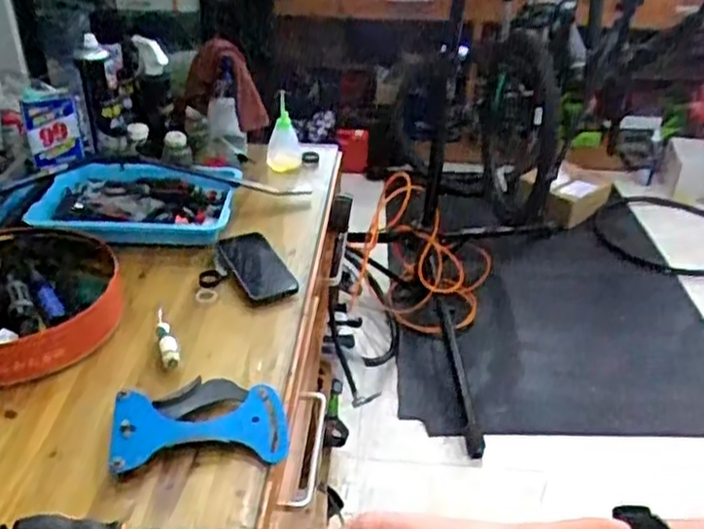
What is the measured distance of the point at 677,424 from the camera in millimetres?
2146

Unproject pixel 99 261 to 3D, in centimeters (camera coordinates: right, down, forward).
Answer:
(-37.6, -0.5, 107.2)

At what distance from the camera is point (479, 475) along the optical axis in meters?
1.94

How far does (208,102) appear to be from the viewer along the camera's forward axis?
4.292 feet

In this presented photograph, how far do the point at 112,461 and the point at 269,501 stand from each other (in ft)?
0.58

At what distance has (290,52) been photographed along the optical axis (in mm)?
2202

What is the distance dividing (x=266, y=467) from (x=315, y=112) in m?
1.90

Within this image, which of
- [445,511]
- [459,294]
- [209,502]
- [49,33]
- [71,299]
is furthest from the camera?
[459,294]

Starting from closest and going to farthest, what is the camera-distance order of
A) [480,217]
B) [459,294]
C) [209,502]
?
1. [209,502]
2. [459,294]
3. [480,217]

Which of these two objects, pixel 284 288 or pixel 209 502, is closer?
pixel 209 502

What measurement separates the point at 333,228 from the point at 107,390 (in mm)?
593

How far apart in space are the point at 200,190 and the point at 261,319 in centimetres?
32.8

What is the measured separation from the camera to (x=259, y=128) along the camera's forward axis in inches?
52.83

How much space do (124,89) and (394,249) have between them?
1.28 m

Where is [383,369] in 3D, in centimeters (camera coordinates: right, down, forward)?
(9.2, 30.3, 208.6)

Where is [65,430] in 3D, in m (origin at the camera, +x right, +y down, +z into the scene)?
(-0.334, 0.194, 0.840)

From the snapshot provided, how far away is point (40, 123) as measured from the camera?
123.6 cm

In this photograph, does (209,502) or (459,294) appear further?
(459,294)

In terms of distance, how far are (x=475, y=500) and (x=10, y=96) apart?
1495 mm

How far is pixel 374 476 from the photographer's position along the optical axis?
72.01 inches

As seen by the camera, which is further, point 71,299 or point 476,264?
point 476,264

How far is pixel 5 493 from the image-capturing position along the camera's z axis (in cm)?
77.5

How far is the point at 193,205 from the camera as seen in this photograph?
1.19 metres
